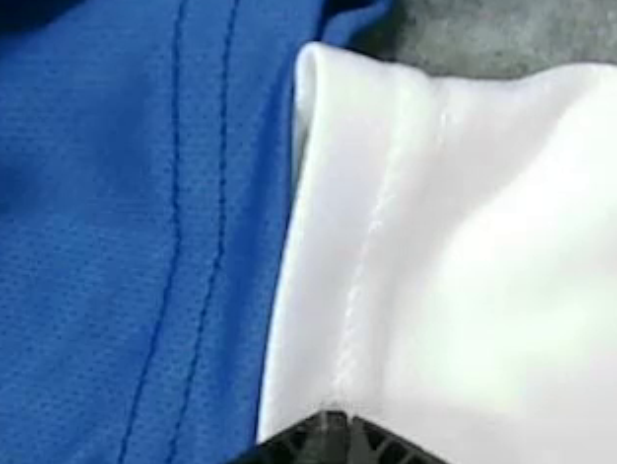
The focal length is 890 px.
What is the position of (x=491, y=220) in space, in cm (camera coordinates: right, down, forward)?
(2.6, -0.2, 12.6)

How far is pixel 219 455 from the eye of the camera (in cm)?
12.4

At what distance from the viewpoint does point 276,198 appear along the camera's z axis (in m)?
0.123

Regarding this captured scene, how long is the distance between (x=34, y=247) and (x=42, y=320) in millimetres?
11

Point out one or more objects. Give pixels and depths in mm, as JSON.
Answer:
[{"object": "blue shirt", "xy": [8, 214], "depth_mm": 133}]

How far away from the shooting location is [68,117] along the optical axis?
12.8 cm

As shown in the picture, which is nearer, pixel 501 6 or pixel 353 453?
pixel 353 453

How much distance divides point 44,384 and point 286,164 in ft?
0.153

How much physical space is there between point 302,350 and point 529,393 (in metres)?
0.032

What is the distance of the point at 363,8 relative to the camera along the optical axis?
13.1 cm

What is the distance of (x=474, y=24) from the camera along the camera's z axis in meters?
0.135

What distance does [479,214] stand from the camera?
126 millimetres

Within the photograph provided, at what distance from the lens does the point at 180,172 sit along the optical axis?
12.7 centimetres

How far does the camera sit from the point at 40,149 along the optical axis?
13.0 centimetres

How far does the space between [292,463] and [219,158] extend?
0.042 m

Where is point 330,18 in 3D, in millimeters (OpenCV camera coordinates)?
(3, -29, 126)
